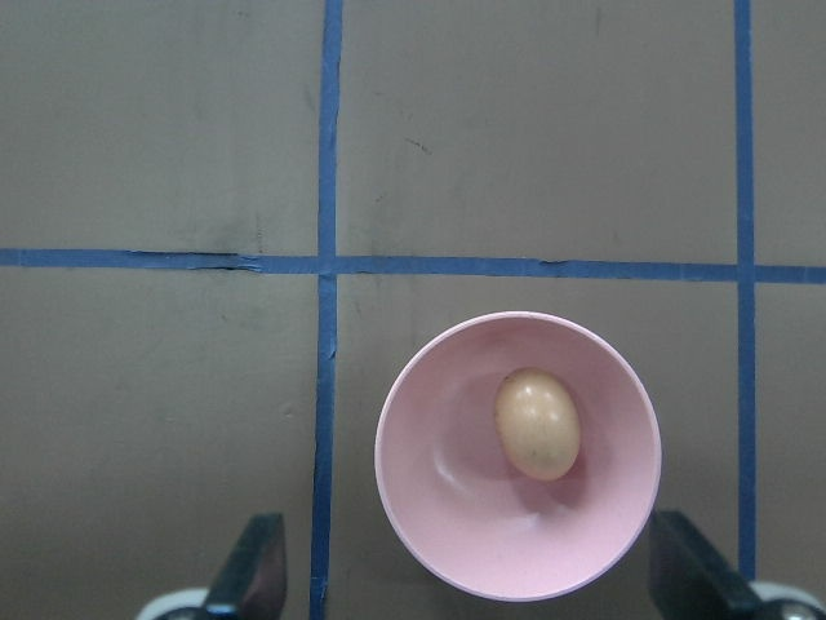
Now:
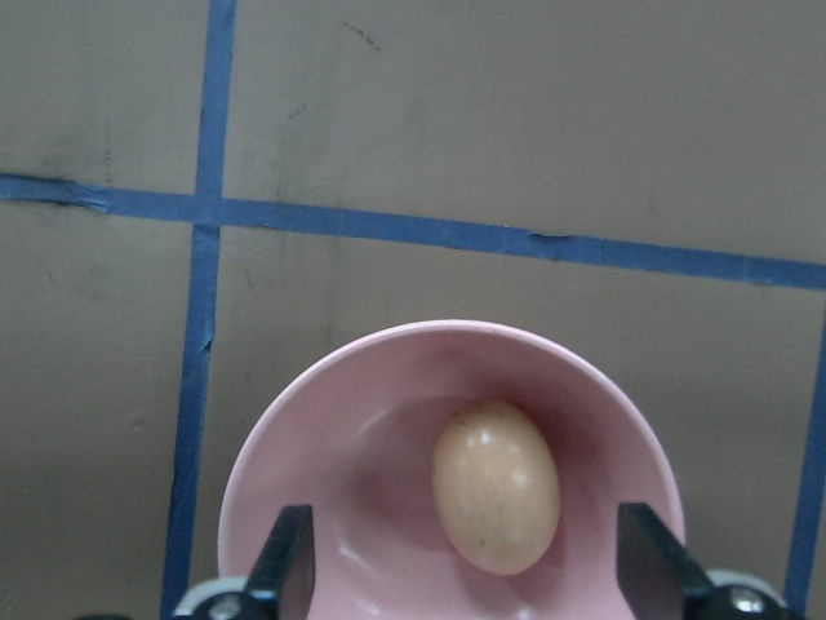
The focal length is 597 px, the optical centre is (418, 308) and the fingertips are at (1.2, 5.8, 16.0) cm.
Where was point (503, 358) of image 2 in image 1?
[535, 337]
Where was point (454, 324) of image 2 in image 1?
[505, 314]
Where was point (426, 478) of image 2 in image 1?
[491, 423]
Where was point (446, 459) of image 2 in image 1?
[505, 406]
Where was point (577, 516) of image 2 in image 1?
[591, 440]
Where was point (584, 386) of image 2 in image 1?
[588, 347]
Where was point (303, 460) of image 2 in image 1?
[414, 417]
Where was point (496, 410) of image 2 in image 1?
[533, 372]
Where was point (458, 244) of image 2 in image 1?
[494, 273]
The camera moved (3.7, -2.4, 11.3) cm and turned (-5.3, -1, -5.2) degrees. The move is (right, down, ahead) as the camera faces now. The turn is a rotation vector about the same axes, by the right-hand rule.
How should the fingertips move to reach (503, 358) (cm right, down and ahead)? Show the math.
Match in image 1: (535, 337)
Lens distortion: small
Without the rotation = (535, 337) rotated by (5.3, 1, 5.2) degrees = (545, 293)
Shift in y = 293 - 358 = -65 px
Pixels from centre = 293 - 308 = -15 px
Depth = (focal length * move down - pixels from centre * move ahead) / shift = (597 * (-2.4) - (-15) * 11.3) / (-65) = (-1432.8 - (-169.5)) / (-65) = -1263.3 / (-65) = 19.4 cm
Right of the camera = (x - centre x) * depth / focal length = (503 - 418) * 19.4 / 597 = 2.8 cm
Down from the camera = (y - centre y) * depth / focal length = (358 - 308) * 19.4 / 597 = 1.6 cm
Offset = (right, down, depth) - fingertips = (2.8, 1.6, 19.4) - (1.2, 5.8, 16.0) = (1.6, -4.2, 3.4) cm
If I closed now, would that point be between the fingertips? no
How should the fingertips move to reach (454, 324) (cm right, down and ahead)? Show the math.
Match in image 1: (505, 314)
Lens distortion: small
Without the rotation = (505, 314) rotated by (5.3, 1, 5.2) degrees = (518, 267)
Shift in x = 518 - 454 = 64 px
Pixels from centre = 518 - 418 = 100 px
Depth = (focal length * move right - pixels from centre * move ahead) / shift = (597 * 3.7 - 100 * 11.3) / 64 = (2208.9 - 1130) / 64 = 1078.9 / 64 = 16.9 cm
Right of the camera = (x - centre x) * depth / focal length = (454 - 418) * 16.9 / 597 = 1.0 cm
Down from the camera = (y - centre y) * depth / focal length = (324 - 308) * 16.9 / 597 = 0.5 cm
Offset = (right, down, depth) - fingertips = (1.0, 0.5, 16.9) - (1.2, 5.8, 16.0) = (-0.2, -5.3, 0.9) cm
If I closed now, would that point be between the fingertips? no
